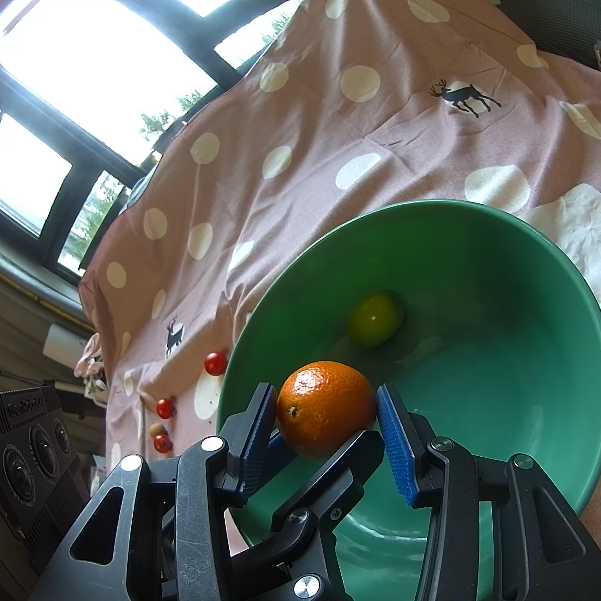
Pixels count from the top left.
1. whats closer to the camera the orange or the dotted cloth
The orange is in front.
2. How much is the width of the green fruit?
Looks like 4.5 cm.
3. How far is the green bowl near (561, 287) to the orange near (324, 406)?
Estimated: 10.7 cm.
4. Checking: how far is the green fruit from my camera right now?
19.0 cm, roughly.
